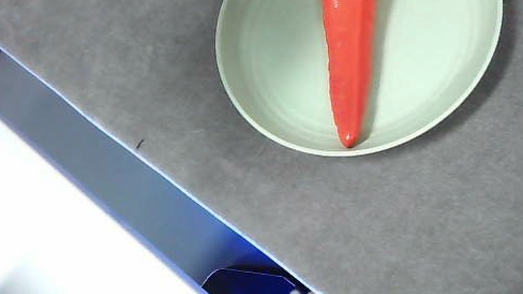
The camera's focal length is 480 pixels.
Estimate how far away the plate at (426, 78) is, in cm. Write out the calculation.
Physical size ≈ 19.2 cm
Opposite edges: (215, 57), (491, 57)
Size in pixels = 491 - 215 = 276 px
Distance from the camera = focal length × physical size / size in pixels = 480 × 19.2 / 276 = 33.4 cm
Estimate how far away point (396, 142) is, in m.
0.316
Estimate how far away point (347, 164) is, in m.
0.341
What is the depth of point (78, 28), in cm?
42.5
